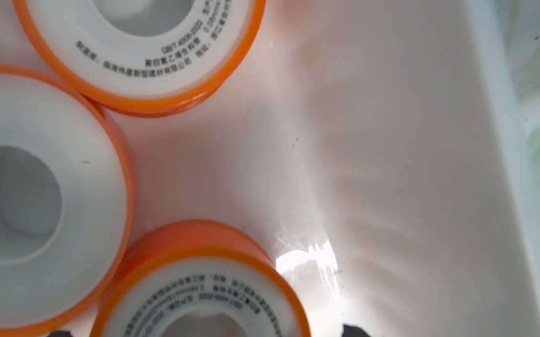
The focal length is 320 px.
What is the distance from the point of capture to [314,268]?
134 millimetres

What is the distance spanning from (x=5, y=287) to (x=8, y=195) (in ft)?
0.098

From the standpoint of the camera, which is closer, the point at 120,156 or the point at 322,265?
the point at 120,156

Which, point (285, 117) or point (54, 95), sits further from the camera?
point (285, 117)

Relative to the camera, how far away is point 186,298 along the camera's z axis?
9.0 centimetres

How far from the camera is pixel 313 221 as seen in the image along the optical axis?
0.132 m

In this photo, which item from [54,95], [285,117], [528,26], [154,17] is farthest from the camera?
[528,26]

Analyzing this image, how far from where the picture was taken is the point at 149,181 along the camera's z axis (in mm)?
110

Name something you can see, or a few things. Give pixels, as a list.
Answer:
- box [473, 40]

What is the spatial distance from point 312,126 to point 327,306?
0.066 m

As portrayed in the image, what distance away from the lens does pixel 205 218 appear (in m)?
0.118

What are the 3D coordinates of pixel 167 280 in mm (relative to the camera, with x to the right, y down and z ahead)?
(-29, 29, 87)

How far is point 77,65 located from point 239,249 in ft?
0.219

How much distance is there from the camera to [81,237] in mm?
82

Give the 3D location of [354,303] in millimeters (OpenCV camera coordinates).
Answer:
(31, 50, 141)

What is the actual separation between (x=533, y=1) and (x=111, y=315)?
19.4 cm

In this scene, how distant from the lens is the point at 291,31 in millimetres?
121

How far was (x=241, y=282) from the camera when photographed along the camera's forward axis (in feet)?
0.311
